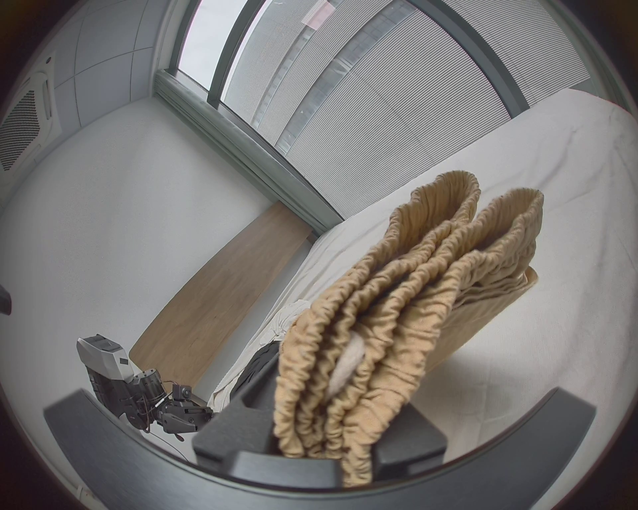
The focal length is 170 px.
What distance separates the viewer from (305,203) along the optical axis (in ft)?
4.22

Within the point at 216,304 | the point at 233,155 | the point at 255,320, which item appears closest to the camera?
the point at 216,304

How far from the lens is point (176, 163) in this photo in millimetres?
994

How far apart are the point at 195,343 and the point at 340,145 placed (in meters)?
1.47

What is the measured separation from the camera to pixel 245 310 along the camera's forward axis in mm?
961

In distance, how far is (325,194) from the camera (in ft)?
4.34

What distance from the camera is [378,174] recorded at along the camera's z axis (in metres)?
1.02

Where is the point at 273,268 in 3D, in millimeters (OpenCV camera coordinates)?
(-306, 89, 1166)

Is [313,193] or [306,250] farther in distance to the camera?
[306,250]

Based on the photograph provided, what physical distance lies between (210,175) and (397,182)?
1.39m

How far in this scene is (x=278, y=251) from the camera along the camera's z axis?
1230 mm

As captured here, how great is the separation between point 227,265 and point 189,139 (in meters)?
1.20

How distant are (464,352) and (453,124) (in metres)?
1.08

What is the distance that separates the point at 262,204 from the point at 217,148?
64.9 cm

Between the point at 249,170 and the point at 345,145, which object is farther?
the point at 249,170

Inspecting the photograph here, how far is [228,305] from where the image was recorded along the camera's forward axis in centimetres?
92.5

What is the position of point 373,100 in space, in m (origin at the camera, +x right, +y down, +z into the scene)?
(0.311, -0.879, 0.740)

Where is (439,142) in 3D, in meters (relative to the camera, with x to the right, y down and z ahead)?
(0.673, -0.625, 0.724)

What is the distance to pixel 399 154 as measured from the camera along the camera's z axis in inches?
34.72

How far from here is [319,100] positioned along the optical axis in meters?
0.86

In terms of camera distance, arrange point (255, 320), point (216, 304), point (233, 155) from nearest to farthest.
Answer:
1. point (216, 304)
2. point (255, 320)
3. point (233, 155)

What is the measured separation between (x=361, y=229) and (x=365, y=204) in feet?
1.42
